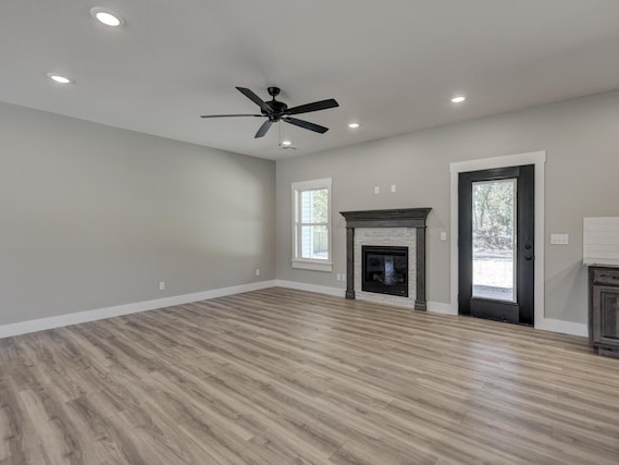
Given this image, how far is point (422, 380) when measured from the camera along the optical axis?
8.78 ft

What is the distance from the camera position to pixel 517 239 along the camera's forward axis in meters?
4.15

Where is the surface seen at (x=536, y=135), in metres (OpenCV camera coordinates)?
(2.96, -1.26, 4.03)

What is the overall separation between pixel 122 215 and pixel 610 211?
6541mm

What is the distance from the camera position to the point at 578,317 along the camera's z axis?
12.2 ft

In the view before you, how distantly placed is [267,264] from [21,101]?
4.67m

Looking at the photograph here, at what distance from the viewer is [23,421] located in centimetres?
226

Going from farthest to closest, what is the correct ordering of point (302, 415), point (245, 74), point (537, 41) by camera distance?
point (245, 74) → point (537, 41) → point (302, 415)

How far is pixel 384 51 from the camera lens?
2.83 meters

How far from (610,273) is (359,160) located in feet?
12.8

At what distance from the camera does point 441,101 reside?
12.8 feet

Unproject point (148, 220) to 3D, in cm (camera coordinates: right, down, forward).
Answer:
(-264, -20, 534)

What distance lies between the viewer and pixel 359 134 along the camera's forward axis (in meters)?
5.31

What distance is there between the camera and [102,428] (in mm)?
2150

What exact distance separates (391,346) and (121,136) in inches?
194

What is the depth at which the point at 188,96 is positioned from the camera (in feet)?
12.5

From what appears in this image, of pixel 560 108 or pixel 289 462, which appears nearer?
pixel 289 462

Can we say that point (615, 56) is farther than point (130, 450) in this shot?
Yes

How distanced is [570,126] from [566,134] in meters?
0.09

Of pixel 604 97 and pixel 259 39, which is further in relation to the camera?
pixel 604 97

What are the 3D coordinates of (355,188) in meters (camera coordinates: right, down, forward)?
(0.87, -0.82, 5.96)

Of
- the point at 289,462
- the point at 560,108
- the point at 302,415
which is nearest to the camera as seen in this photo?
the point at 289,462

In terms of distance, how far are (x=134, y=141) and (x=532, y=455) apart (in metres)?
5.93
